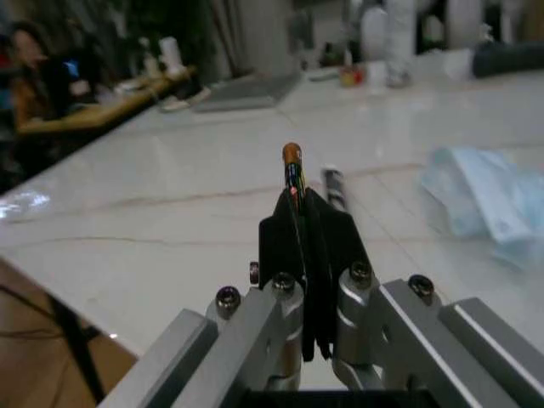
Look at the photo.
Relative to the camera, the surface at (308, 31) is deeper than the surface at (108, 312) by 1.73 m.
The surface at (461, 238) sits 0.27 m from the camera.
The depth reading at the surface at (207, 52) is 3.17 m.
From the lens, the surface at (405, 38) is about 0.56 m away.
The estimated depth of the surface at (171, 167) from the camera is 0.59 m.
